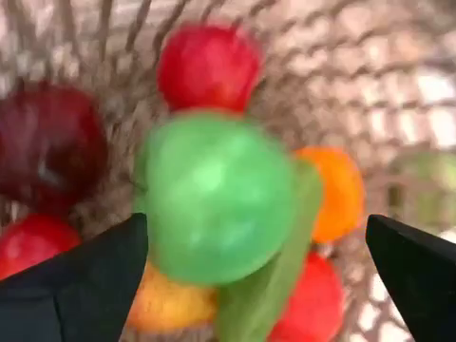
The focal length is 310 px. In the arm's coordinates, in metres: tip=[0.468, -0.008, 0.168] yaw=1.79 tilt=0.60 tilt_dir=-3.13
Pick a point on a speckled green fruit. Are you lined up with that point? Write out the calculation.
Speckled green fruit: pixel (215, 170)
Spot straight below the gripper: (249, 227)
Error right in the picture ≈ -0.016 m
Error up in the picture ≈ 0.024 m
Picture right, in the arm's axes = (cos(yaw), sin(yaw)) = (cos(1.79), sin(1.79)) = (-0.217, 0.976)
Picture up, in the arm's axes = (-sin(yaw), cos(yaw)) = (-0.976, -0.217)
Move = error right × picture right + error up × picture up = -0.016 × (-0.217, 0.976) + 0.024 × (-0.976, -0.217) = (-0.020, -0.021) m
Goal = tip + move = (0.468, -0.008) + (-0.020, -0.021) = (0.448, -0.029) m
Distance to move = √((-0.020)² + (-0.021)²) = 0.029 m
Lined up (within 0.02 m)? 0.029 ≥ 0.02, so no
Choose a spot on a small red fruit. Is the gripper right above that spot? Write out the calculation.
Small red fruit: pixel (40, 237)
Spot straight below the gripper: (249, 227)
Error right in the picture ≈ -0.121 m
Error up in the picture ≈ -0.004 m
Picture right, in the arm's axes = (cos(yaw), sin(yaw)) = (cos(1.79), sin(1.79)) = (-0.217, 0.976)
Picture up, in the arm's axes = (-sin(yaw), cos(yaw)) = (-0.976, -0.217)
Move = error right × picture right + error up × picture up = -0.121 × (-0.217, 0.976) + (-0.004) × (-0.976, -0.217) = (0.030, -0.117) m
Goal = tip + move = (0.468, -0.008) + (0.030, -0.117) = (0.498, -0.125) m
Distance to move = √(0.030² + (-0.117)²) = 0.121 m
Lined up (within 0.02 m)? 0.121 ≥ 0.02, so no
